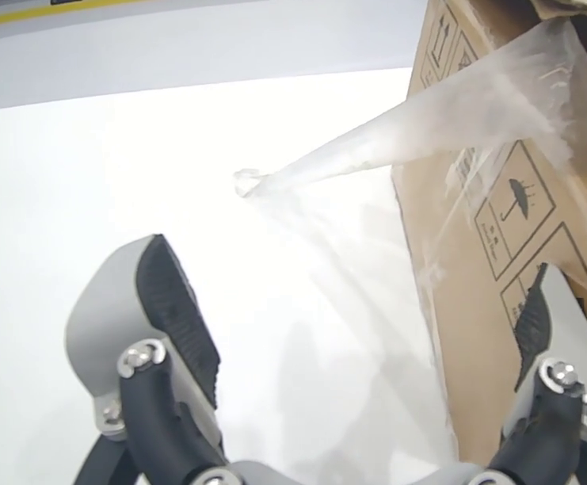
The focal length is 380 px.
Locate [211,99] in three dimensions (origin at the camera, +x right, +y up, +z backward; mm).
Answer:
(-80, 141, -388)

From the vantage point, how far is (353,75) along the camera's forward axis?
0.41 metres

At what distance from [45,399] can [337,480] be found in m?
0.17

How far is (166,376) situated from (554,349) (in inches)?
3.44

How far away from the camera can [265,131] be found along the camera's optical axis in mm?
358

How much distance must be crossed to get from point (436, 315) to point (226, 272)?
5.70 inches

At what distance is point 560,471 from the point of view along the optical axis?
0.06 meters

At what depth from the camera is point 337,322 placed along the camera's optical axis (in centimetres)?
24.8

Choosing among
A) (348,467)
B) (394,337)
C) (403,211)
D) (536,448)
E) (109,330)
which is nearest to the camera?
(536,448)

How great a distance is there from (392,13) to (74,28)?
4.639 feet

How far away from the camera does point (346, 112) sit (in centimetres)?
37.3

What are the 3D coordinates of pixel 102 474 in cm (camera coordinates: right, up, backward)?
(-3.9, -4.7, -8.1)

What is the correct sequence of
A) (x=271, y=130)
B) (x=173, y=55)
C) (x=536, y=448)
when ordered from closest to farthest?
(x=536, y=448) → (x=271, y=130) → (x=173, y=55)

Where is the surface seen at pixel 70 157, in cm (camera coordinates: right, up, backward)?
(-18.7, 7.2, -34.4)

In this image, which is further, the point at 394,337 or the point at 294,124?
the point at 294,124

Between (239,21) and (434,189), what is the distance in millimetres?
1809

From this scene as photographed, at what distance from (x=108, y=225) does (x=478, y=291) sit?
26.3 centimetres

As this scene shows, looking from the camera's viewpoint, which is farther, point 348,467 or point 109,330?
point 348,467

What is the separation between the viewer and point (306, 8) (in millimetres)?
1799

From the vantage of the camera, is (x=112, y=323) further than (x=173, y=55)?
No

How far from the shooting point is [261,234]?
0.958ft

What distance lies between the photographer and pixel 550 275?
97mm

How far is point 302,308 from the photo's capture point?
256mm
